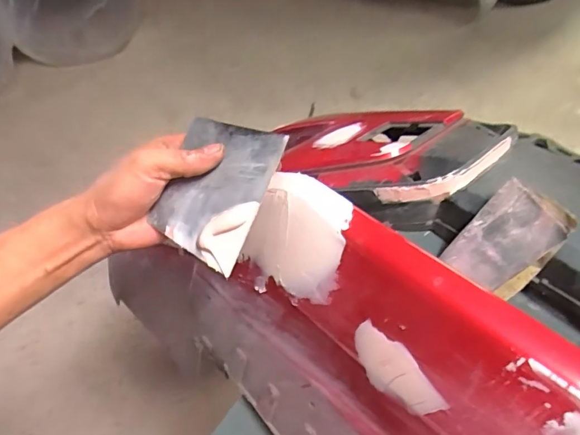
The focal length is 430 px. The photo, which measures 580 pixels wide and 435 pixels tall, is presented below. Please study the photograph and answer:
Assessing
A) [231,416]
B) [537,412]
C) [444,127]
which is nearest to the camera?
[537,412]

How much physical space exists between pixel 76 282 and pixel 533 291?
1421 millimetres

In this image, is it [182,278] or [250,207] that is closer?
[250,207]

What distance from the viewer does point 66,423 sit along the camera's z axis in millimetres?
1216

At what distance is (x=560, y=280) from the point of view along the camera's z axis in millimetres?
394

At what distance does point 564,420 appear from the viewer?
248 millimetres

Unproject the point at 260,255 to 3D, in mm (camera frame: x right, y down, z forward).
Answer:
(-26, 34, 380)

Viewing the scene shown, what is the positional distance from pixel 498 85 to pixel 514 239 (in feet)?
5.773

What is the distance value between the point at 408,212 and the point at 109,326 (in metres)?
1.291

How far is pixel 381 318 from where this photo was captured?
315 millimetres

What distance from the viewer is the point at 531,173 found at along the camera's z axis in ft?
1.505

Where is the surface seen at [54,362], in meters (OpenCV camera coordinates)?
(-0.720, 0.442, 1.324)

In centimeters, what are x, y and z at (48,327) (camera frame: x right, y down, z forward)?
(-76.7, 35.1, 137.8)

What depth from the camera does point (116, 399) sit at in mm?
1241

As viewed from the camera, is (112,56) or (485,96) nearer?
(485,96)

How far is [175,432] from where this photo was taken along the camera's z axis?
1.171 m

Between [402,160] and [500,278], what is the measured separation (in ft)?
0.519

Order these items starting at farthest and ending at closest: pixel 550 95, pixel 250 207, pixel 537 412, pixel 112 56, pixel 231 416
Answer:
pixel 112 56 → pixel 550 95 → pixel 231 416 → pixel 250 207 → pixel 537 412

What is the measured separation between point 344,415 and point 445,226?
220mm

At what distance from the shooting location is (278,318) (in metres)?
0.383

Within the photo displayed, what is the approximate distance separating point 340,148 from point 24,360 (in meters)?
1.275

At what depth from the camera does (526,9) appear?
2220 mm

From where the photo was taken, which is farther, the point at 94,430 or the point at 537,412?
the point at 94,430
